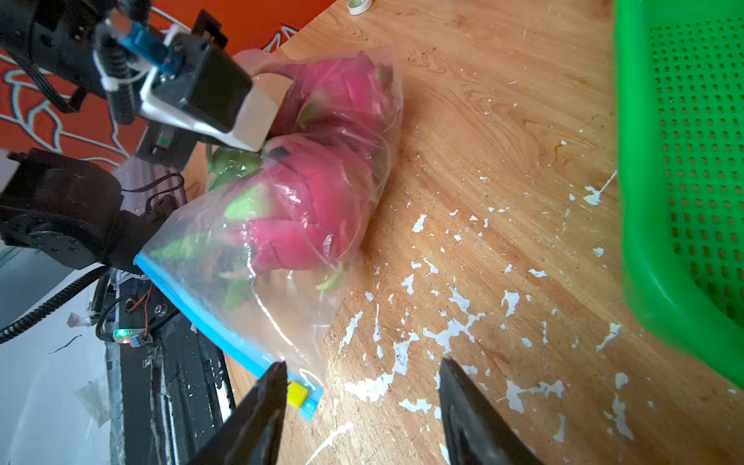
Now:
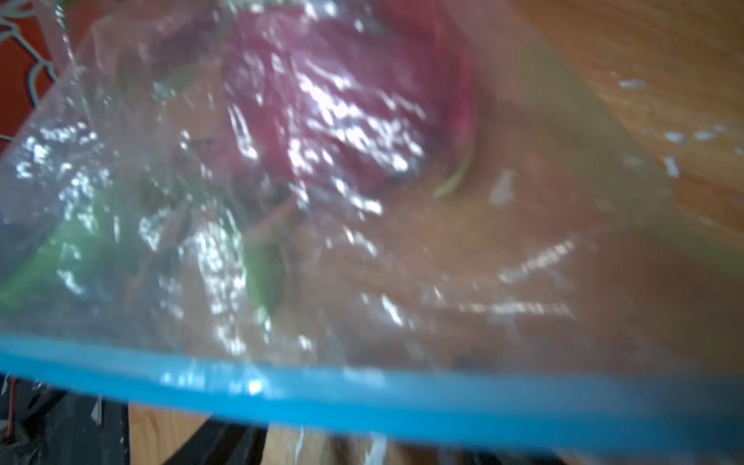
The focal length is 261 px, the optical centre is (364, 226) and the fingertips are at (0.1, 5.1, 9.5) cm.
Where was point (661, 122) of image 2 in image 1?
[489, 201]
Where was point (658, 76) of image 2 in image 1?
[495, 177]
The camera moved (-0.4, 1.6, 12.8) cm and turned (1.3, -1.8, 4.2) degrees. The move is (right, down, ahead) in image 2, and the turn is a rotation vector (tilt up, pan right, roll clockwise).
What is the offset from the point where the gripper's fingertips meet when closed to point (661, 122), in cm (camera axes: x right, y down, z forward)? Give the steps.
In image 1: (489, 201)
Lens distortion: small
Corrected for the turn = (489, 201) rotated by (-1.3, 1.8, -4.2) degrees = (497, 197)
Parallax in x = 497 - 661 = -164 px
Pixels from centre = 497 - 364 = 133 px
Depth = (focal length × move right - pixels from centre × move ahead) / parallax = (261 × (-0.4) - 133 × 12.8) / (-164) = (-104.4 - 1702.4) / (-164) = -1806.8 / (-164) = 11.0 cm
Right of the camera ≈ 12.6 cm
Down from the camera ≈ -4.1 cm
Offset = (right, down, depth) - fingertips = (12.6, -4.1, 11.0) - (0.1, 5.1, 9.5) = (12.5, -9.2, 1.5) cm
Between the fingers? no
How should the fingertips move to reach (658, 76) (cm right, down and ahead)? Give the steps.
In image 1: (495, 177)
Lens distortion: small
Corrected for the turn = (495, 177) rotated by (-1.3, 1.8, -4.2) degrees = (501, 172)
Parallax in x = 501 - 658 = -157 px
Pixels from centre = 501 - 364 = 137 px
Depth = (focal length × move right - pixels from centre × move ahead) / parallax = (261 × (-0.4) - 137 × 12.8) / (-157) = (-104.4 - 1753.6) / (-157) = -1858 / (-157) = 11.8 cm
Right of the camera ≈ 13.4 cm
Down from the camera ≈ -6.4 cm
Offset = (right, down, depth) - fingertips = (13.4, -6.4, 11.8) - (0.1, 5.1, 9.5) = (13.3, -11.5, 2.3) cm
Between the fingers? no
